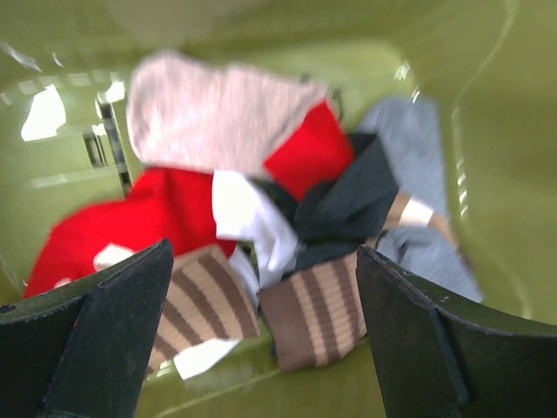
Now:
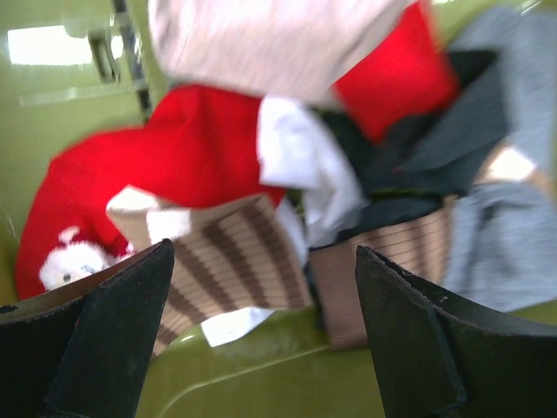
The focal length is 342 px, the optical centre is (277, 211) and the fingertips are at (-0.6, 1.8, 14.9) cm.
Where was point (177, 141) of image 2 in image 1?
[150, 209]
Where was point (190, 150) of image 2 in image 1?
[159, 215]
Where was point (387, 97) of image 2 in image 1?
[305, 168]
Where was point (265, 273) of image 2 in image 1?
[223, 308]
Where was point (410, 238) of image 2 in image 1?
[336, 274]
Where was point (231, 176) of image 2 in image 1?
[193, 233]
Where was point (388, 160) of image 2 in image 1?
[304, 215]
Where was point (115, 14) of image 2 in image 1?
[103, 120]
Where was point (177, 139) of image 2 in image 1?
[149, 207]
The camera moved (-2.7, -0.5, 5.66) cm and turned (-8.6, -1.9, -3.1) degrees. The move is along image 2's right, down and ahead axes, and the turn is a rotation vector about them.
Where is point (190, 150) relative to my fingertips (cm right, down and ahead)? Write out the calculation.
Same point in image 1: (159, 215)
Lens distortion: small
Without the rotation = (159, 215) rotated by (8.6, 1.9, 3.1) degrees = (172, 157)
Shift in x = 172 - 190 = -18 px
Pixels from centre = 172 - 277 = -105 px
Depth = (focal length * move right - pixels from centre * move ahead) / shift = (342 * (-2.7) - (-105) * 5.66) / (-18) = (-923.4 - (-594.3)) / (-18) = -329.1 / (-18) = 18.3 cm
Right of the camera = (x - centre x) * depth / focal length = (190 - 277) * 18.3 / 342 = -4.7 cm
Down from the camera = (y - centre y) * depth / focal length = (150 - 211) * 18.3 / 342 = -3.3 cm
From the fingertips = (right, down, depth) - fingertips = (-4.7, -3.3, 18.3) - (-0.6, 1.8, 14.9) = (-4.1, -5.1, 3.4) cm
Between the fingers? no
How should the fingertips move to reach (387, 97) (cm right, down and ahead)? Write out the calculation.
Same point in image 1: (305, 168)
Lens distortion: small
Without the rotation = (305, 168) rotated by (8.6, 1.9, 3.1) degrees = (321, 116)
Shift in x = 321 - 387 = -66 px
Pixels from centre = 321 - 277 = 44 px
Depth = (focal length * move right - pixels from centre * move ahead) / shift = (342 * (-2.7) - 44 * 5.66) / (-66) = (-923.4 - 249.04) / (-66) = -1172.44 / (-66) = 17.8 cm
Right of the camera = (x - centre x) * depth / focal length = (387 - 277) * 17.8 / 342 = 5.7 cm
Down from the camera = (y - centre y) * depth / focal length = (97 - 211) * 17.8 / 342 = -5.9 cm
From the fingertips = (right, down, depth) - fingertips = (5.7, -5.9, 17.8) - (-0.6, 1.8, 14.9) = (6.3, -7.7, 2.9) cm
Between the fingers? no
